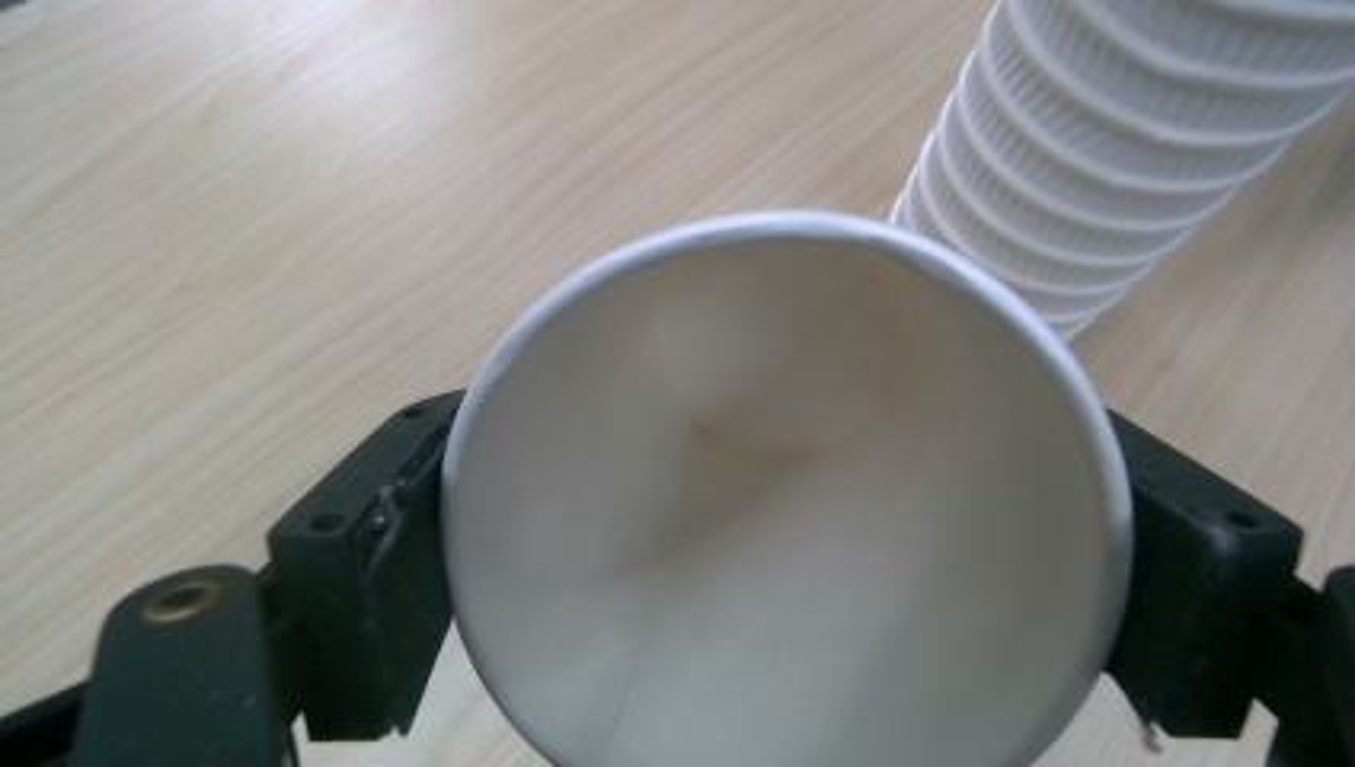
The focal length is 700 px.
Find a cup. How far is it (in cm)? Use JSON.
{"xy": [787, 487], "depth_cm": 13.1}
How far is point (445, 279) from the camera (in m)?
0.249
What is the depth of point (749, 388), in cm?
14.0
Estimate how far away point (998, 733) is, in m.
0.079
